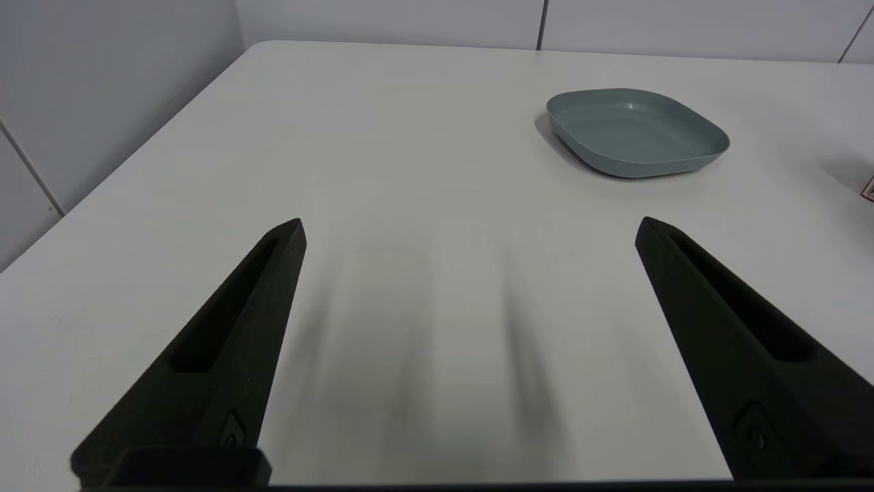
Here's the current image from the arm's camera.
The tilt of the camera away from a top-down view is 49 deg.
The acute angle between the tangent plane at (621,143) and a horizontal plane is 2 deg.
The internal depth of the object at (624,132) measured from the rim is 1.9 centimetres.
